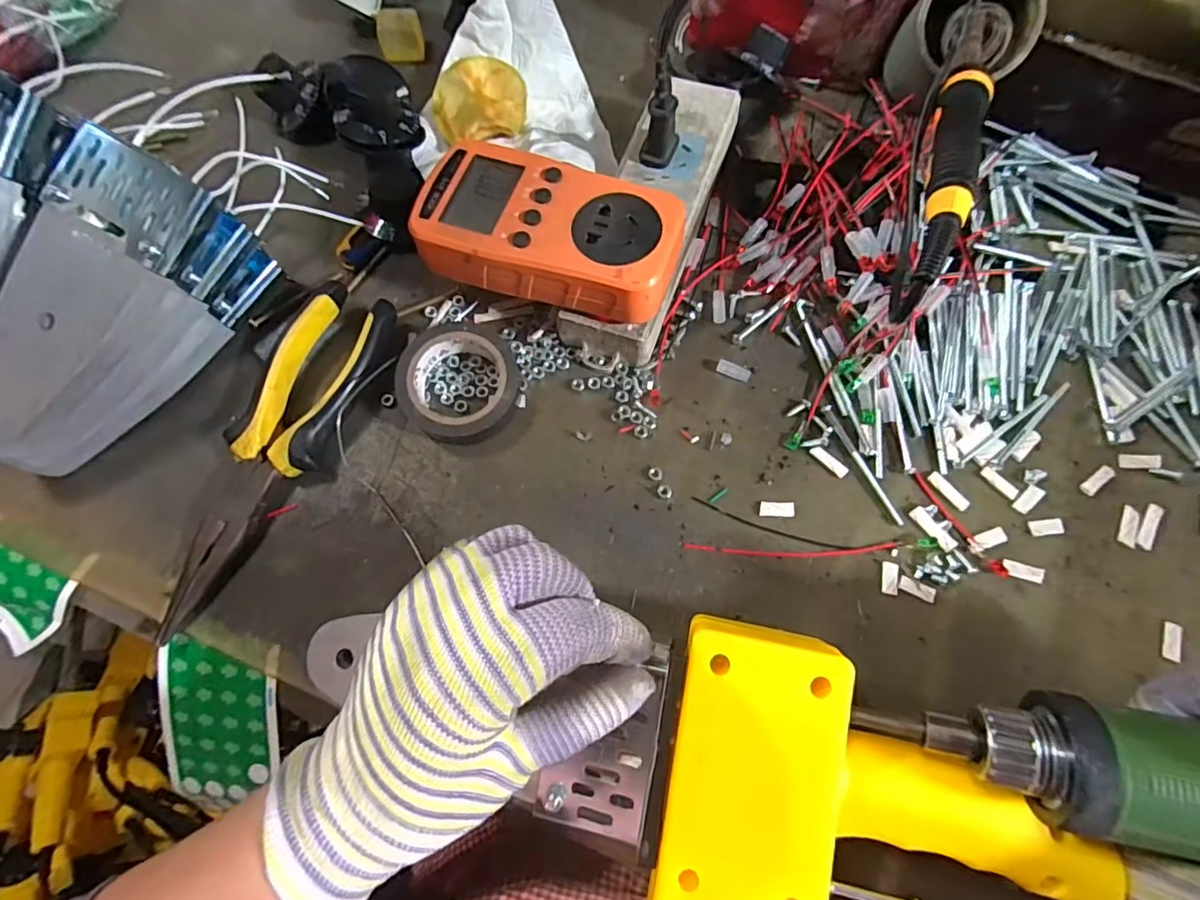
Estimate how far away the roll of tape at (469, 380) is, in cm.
29.7
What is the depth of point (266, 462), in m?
0.27
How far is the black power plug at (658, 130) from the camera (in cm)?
30.5
